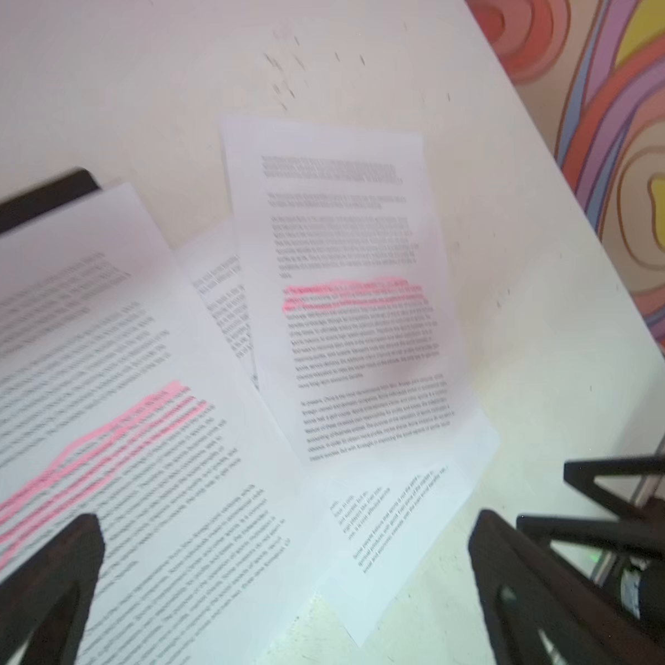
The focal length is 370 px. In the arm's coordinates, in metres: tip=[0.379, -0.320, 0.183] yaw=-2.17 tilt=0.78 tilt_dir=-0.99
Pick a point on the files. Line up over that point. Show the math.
Files: at (263, 356)
Spot straight below the gripper: (183, 471)
Offset right in the picture ~ 0.054 m
Offset up in the picture ~ 0.075 m
Picture right, in the arm's axes = (cos(yaw), sin(yaw)) = (cos(-2.17), sin(-2.17)) = (-0.564, -0.826)
Picture up, in the arm's axes = (-sin(yaw), cos(yaw)) = (0.826, -0.564)
Move = offset right * picture right + offset up * picture up = 0.054 * (-0.564, -0.826) + 0.075 * (0.826, -0.564) = (0.031, -0.087) m
New position = tip + move = (0.379, -0.320) + (0.031, -0.087) = (0.410, -0.407) m
Length of the move = sqrt(0.031**2 + (-0.087)**2) = 0.092 m
Lined up before the move (within 0.02 m)? 0.092 >= 0.02, so no
